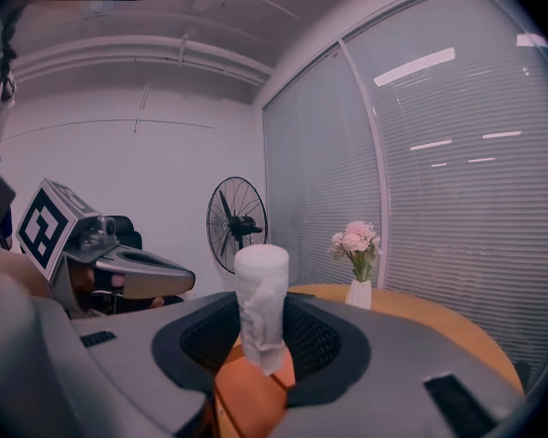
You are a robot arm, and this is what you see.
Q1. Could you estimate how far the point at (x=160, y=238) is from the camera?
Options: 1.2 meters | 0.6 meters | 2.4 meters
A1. 1.2 meters

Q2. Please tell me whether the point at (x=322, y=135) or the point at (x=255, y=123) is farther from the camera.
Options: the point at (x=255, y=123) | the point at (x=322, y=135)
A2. the point at (x=255, y=123)

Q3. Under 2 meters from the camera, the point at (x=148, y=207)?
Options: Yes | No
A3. Yes

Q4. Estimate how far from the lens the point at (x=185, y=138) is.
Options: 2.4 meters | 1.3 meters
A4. 1.3 meters

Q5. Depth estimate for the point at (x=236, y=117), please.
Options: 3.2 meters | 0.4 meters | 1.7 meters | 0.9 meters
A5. 1.7 meters

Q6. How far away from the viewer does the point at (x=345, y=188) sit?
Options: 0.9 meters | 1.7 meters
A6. 0.9 meters

